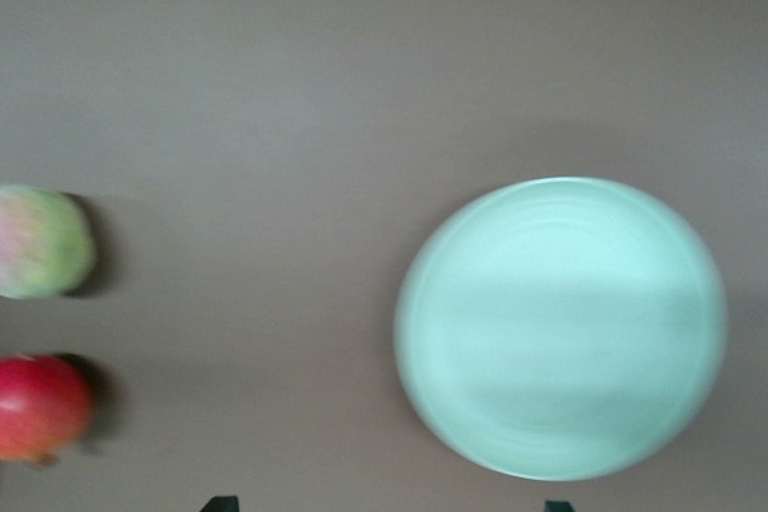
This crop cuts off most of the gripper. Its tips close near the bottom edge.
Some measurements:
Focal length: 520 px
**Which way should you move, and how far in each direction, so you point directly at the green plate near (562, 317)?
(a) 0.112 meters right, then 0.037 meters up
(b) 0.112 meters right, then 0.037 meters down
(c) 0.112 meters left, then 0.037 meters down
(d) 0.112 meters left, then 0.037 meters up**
a

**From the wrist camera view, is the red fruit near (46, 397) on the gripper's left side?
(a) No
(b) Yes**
b

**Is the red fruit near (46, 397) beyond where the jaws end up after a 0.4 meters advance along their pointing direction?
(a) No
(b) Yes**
a

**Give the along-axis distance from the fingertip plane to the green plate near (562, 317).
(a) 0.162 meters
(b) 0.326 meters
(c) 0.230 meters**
c

